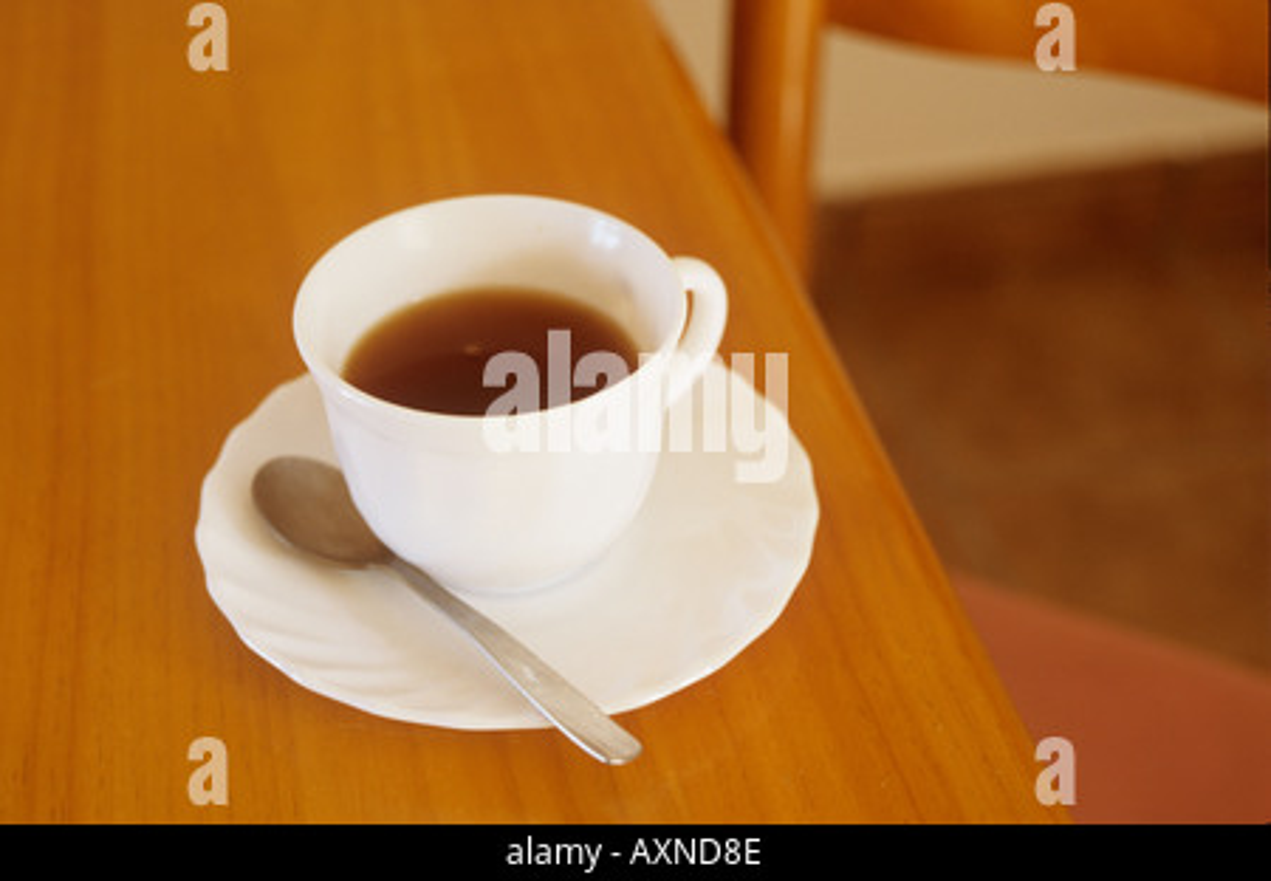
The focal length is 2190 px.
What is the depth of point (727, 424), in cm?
53.1
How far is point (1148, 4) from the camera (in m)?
0.65
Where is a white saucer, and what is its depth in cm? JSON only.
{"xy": [580, 622], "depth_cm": 48.4}
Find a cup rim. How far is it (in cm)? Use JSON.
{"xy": [470, 416], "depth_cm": 48.1}
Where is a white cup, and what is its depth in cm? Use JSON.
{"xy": [458, 456], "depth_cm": 45.9}
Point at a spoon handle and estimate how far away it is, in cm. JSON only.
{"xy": [532, 676], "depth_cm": 46.3}
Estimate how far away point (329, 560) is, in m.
0.49
